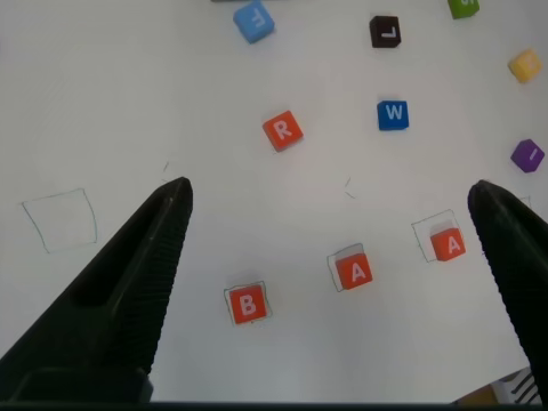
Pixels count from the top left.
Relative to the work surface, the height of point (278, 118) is 17mm.
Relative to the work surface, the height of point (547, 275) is 297mm.
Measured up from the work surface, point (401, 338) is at 0mm.
